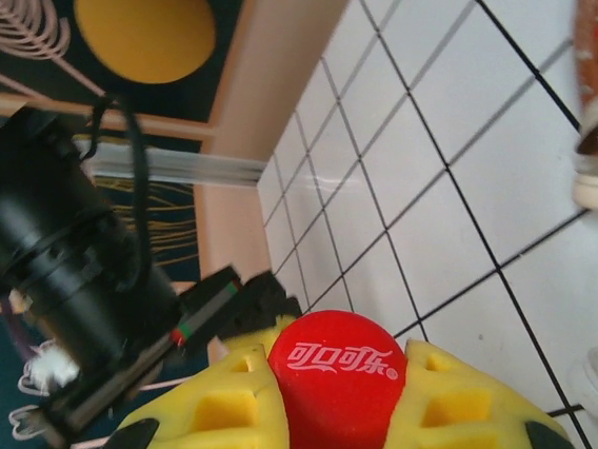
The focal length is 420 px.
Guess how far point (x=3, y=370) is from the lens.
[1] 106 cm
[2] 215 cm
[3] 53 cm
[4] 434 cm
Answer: 3
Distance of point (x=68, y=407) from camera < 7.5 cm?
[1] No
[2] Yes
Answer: 1
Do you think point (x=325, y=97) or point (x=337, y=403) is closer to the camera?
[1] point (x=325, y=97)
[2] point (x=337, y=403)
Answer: 2
